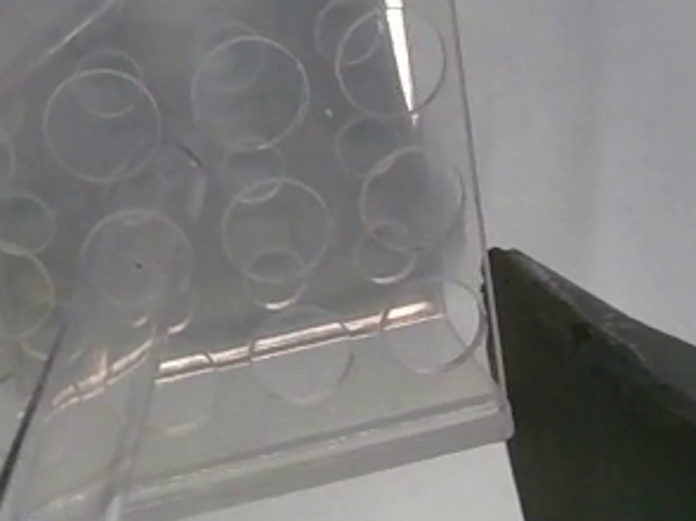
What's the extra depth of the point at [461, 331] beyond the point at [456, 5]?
2.3 centimeters.
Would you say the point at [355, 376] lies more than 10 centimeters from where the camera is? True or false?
True.
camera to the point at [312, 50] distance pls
14.5 centimeters.
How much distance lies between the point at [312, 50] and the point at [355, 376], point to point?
5.9 centimeters.
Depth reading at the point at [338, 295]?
16.2 centimeters.
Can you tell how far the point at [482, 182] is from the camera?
16.0 centimeters.
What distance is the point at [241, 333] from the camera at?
16.1 centimeters.
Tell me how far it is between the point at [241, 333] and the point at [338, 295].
1.8 centimeters.
